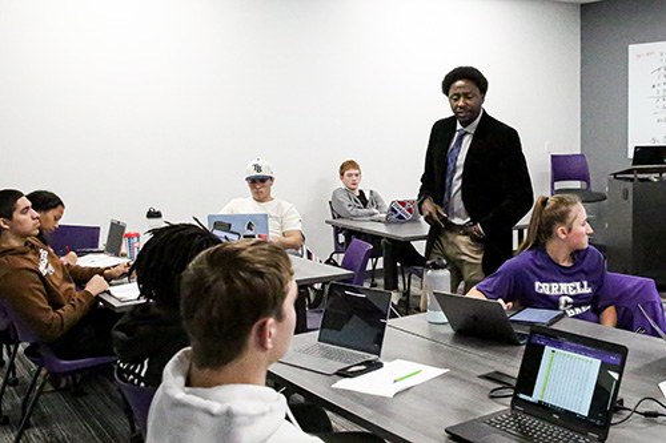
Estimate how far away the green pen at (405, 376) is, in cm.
197.8
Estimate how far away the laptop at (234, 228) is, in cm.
373.8
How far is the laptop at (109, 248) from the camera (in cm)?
418.8
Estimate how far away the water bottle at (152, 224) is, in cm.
474.2
